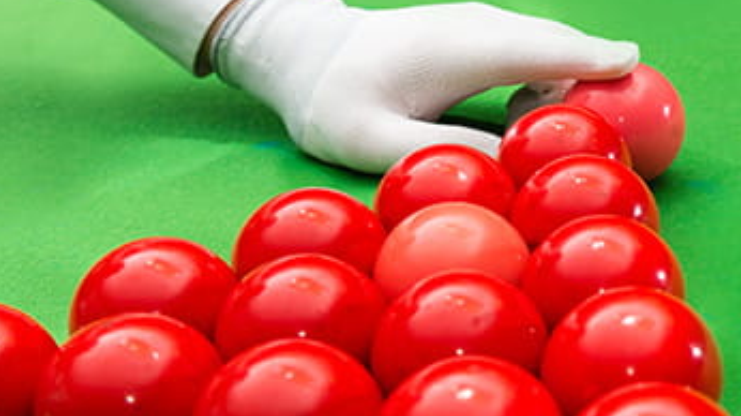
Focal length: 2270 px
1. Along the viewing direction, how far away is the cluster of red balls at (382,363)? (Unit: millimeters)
659
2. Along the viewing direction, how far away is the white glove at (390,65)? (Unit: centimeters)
83.9
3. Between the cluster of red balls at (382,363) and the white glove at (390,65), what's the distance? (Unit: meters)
0.208
